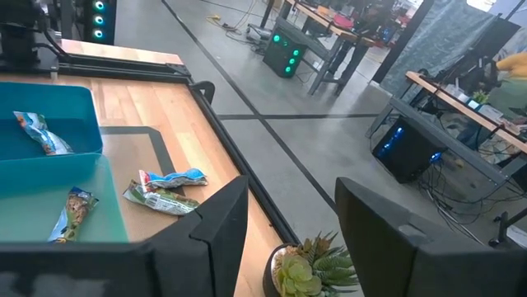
Imagine wiping the image blank with a sideways stroke beginning at the left border. Does the teal tray seen at (39, 180) vanish ahead of the centre point?
A) no B) yes
Answer: B
To centre the teal tray seen at (39, 180) in a zoomed-in view, which direction should the view window pan, left or right?
A) right B) left
Answer: B
